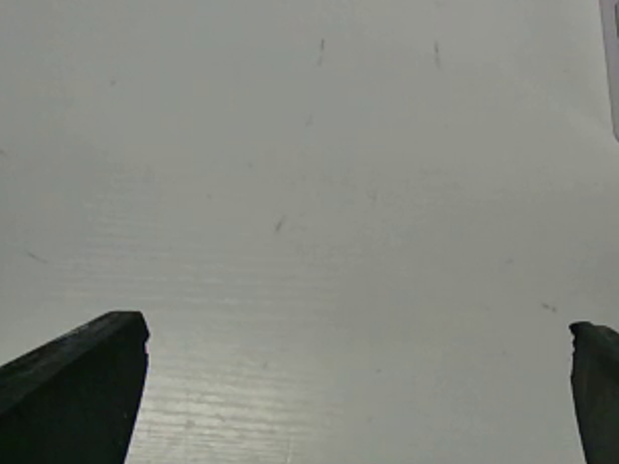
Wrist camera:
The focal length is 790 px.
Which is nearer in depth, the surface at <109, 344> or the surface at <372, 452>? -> surface at <109, 344>
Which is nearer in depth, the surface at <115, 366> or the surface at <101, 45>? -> surface at <115, 366>
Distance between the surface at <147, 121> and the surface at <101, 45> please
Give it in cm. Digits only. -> 5.0
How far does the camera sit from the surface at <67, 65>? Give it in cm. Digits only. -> 41.9
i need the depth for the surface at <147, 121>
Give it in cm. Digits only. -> 41.2
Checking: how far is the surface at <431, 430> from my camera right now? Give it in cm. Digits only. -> 37.1
